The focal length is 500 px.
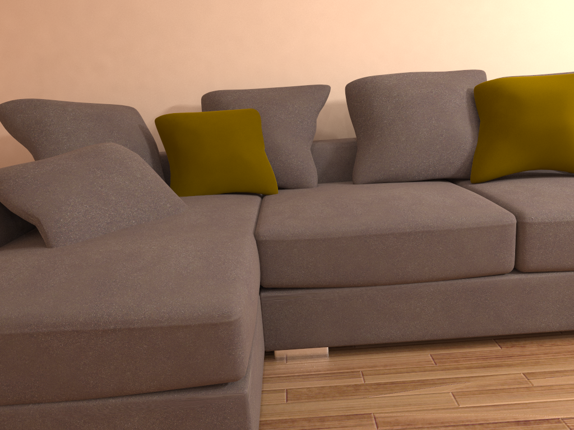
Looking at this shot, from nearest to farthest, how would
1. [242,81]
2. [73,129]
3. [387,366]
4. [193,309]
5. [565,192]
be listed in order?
[193,309]
[387,366]
[565,192]
[73,129]
[242,81]

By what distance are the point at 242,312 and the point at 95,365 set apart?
397 mm

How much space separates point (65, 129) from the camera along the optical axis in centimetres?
235

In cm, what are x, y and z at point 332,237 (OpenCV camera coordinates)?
(17, 8, 186)

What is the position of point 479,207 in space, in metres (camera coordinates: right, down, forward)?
(0.76, -0.03, 1.96)

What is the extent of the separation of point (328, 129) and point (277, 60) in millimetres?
542

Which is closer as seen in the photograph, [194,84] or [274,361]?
[274,361]

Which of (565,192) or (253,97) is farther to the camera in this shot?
(253,97)

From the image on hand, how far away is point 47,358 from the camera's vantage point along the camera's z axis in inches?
49.8

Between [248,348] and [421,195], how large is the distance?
1141 mm

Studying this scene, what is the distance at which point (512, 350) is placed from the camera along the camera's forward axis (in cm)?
196

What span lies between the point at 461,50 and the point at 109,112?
2133 millimetres

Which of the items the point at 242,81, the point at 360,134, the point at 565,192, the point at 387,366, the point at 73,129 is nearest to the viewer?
the point at 387,366

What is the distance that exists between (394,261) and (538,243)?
0.55m

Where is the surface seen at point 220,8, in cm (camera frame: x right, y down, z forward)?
(-40, -126, 303)

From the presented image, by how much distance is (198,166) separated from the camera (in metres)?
2.49

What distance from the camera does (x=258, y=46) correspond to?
10.1 ft

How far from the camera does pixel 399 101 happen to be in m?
2.56

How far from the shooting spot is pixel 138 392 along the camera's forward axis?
4.28 ft

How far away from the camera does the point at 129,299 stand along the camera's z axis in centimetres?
131

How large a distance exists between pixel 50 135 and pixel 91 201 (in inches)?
26.7

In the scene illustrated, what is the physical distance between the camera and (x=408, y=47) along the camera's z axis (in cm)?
309

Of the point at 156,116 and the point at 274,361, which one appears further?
the point at 156,116
